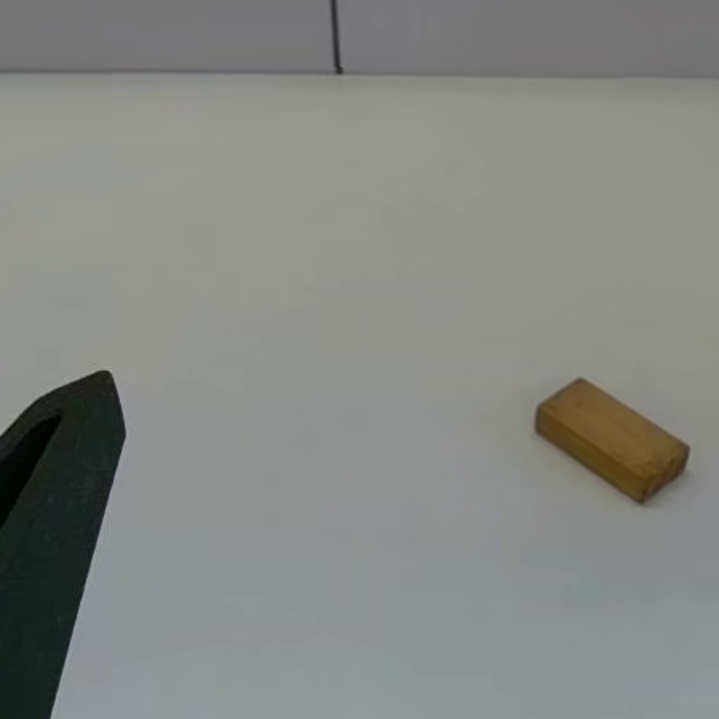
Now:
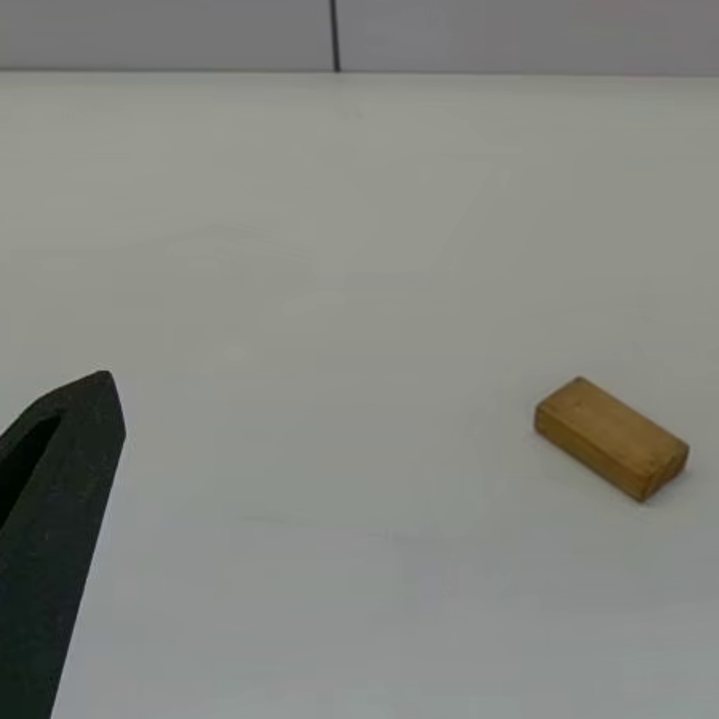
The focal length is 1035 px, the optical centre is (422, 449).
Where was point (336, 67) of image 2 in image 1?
[336, 69]
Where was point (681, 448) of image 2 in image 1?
[681, 449]
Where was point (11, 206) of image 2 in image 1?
[10, 206]
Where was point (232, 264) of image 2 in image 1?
[231, 264]
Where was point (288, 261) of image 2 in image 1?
[287, 261]
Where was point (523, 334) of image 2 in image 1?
[522, 335]
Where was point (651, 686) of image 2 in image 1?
[650, 686]
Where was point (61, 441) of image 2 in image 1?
on the gripper
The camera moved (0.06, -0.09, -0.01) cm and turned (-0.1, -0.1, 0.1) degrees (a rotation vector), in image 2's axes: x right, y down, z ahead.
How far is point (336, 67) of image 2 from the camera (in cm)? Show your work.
Match in image 1: (336, 69)
Lens distortion: small
With the camera's turn undone = (336, 69) rotated by (0.1, 0.1, -0.1) degrees = (337, 67)
Disparity in x = 337 - 336 = 1 px, too small to triangulate
Estimated depth: about 68.2 cm
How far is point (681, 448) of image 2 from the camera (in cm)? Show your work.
Match in image 1: (681, 449)
Lens distortion: small
With the camera's turn undone = (681, 449) rotated by (0.1, 0.1, -0.1) degrees = (683, 447)
Disparity in x = 683 - 681 = 2 px, too small to triangulate
Estimated depth: about 38.9 cm
